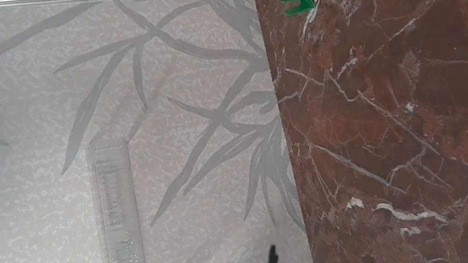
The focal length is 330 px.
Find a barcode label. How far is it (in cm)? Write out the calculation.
Pixel: (113, 188)
Endpoints: (100, 241), (140, 235)
Size in the image = √((140 - 100)² + (241 - 235)²) = 40 px
Physical size ≈ 7.7 cm
Distance from the camera = focal length × physical size / size in the image = 330 × 7.7 / 40 = 63.5 cm
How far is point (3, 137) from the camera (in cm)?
63.5
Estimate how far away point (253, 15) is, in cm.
79.2
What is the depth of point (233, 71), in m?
0.77
